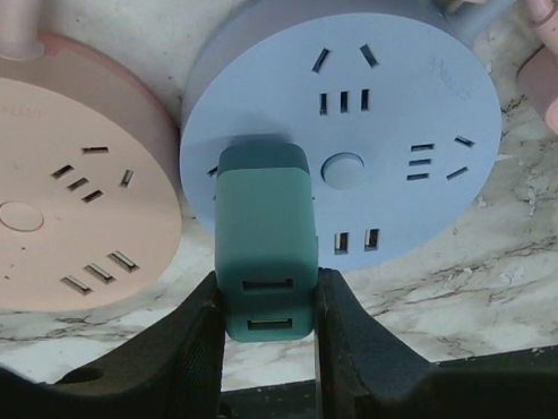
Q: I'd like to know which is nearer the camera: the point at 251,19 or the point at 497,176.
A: the point at 251,19
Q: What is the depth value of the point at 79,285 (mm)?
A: 196 mm
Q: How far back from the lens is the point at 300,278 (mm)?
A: 122 mm
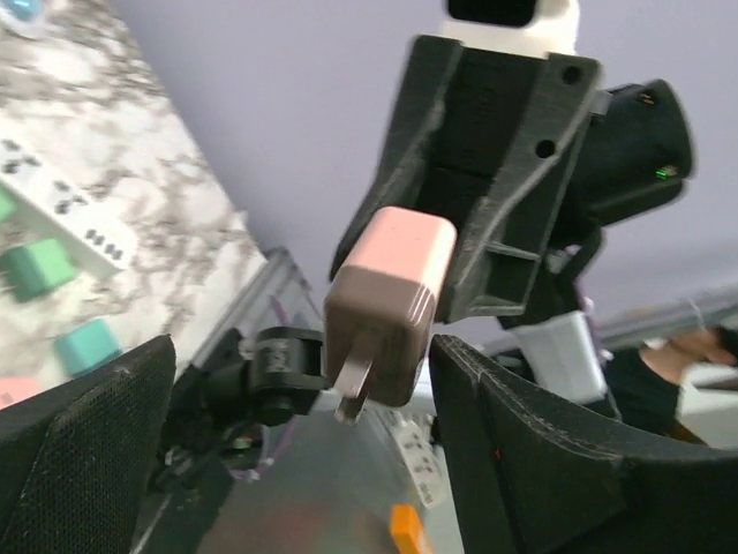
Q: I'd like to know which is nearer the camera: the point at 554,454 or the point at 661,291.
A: the point at 554,454
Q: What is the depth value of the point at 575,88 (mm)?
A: 193 mm
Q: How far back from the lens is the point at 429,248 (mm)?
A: 137 mm
